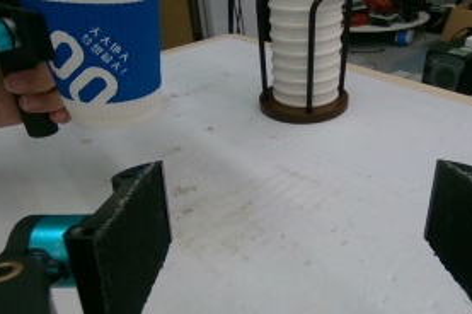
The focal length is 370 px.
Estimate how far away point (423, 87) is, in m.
0.474
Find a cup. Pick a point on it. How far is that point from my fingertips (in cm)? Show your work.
Where the fingertips would meet: pixel (298, 225), depth ≈ 11.2 cm
Cup: pixel (104, 63), depth ≈ 19.5 cm
Ahead = object depth - fingertip depth = 19.5 - 11.2 = 8.3 cm
Right of the fingertips ≈ -9.6 cm
Down from the fingertips ≈ -8.1 cm
Straight-line distance = √(ahead² + right² + down²) = √(8.3² + (-9.6)² + (-8.1)²) = 15.1 cm
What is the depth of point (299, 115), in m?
0.408
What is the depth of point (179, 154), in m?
0.375
